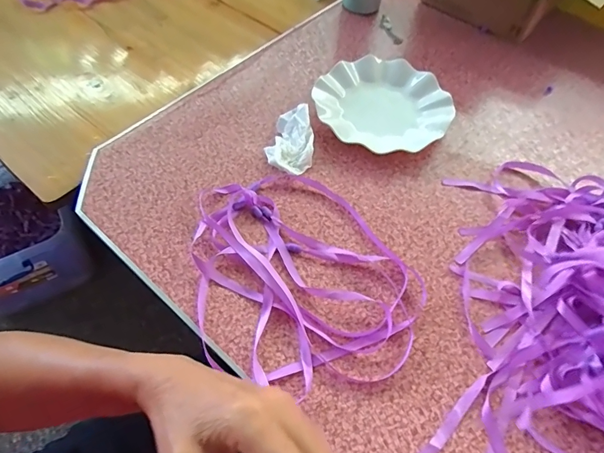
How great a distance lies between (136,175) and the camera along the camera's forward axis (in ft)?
1.60

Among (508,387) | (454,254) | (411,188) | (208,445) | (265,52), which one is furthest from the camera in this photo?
(265,52)

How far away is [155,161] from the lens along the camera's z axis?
49.9 centimetres

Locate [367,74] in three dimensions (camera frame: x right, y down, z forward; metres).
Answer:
(0.096, -0.222, 0.581)

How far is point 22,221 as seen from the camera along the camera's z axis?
1158 mm

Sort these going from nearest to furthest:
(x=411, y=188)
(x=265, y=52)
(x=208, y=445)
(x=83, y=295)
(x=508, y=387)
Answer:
(x=208, y=445) < (x=508, y=387) < (x=411, y=188) < (x=265, y=52) < (x=83, y=295)

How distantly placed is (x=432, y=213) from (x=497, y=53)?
0.36 metres

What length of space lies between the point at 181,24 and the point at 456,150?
532mm

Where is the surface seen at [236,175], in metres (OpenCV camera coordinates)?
(-0.082, -0.063, 0.495)

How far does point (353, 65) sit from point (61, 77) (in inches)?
24.24

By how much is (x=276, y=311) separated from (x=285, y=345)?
0.03 m

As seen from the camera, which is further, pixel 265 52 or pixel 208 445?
pixel 265 52

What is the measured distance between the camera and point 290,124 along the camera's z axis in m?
0.52

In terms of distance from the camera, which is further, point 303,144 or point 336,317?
point 303,144

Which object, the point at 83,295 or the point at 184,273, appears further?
the point at 83,295

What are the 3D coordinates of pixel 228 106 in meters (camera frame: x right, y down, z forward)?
(-0.103, -0.168, 0.557)

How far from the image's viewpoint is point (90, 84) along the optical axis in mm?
844

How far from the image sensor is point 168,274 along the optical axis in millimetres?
419

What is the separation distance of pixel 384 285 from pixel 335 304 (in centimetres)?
5.7

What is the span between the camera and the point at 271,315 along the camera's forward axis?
398mm

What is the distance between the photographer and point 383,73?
583 mm

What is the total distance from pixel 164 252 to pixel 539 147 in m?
0.50

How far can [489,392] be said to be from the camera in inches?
14.46
